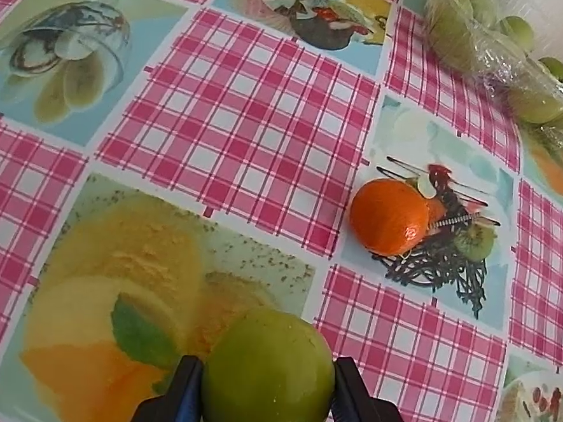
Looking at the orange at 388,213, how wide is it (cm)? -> 3.6 cm
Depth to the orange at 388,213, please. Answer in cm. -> 16.3 cm
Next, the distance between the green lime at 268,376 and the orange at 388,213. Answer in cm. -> 9.7 cm
